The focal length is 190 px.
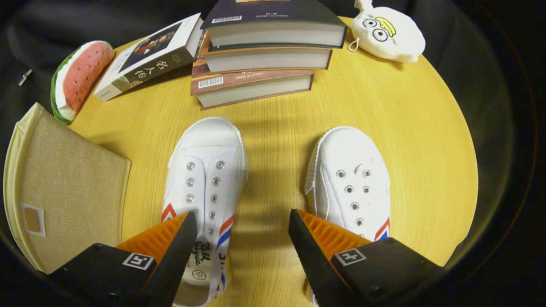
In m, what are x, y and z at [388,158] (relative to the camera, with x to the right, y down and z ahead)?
(0.156, 0.010, 0.215)

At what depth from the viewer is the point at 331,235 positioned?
0.108 meters

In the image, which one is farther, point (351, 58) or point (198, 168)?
point (351, 58)

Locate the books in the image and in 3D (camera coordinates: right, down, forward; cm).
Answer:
(267, 49), at (-0.2, -14.2, 19.0)

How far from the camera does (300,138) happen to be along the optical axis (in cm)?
23.2

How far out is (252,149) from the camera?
0.754ft

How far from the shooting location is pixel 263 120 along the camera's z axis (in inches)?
9.62

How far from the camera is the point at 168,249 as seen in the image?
0.081 meters

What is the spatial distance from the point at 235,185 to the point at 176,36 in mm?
313

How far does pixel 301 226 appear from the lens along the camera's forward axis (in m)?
0.127

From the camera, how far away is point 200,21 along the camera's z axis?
0.876 ft

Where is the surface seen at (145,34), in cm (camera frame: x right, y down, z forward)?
(-46.3, -52.0, 43.6)

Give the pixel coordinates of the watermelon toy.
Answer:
(80, 78)

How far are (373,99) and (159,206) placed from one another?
36.0cm

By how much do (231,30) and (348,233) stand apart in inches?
9.77

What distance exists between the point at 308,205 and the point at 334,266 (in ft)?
0.420

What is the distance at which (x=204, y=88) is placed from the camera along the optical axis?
222 mm

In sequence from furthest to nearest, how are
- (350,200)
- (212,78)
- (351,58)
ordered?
(351,58), (212,78), (350,200)

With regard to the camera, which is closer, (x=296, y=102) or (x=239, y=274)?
(x=239, y=274)
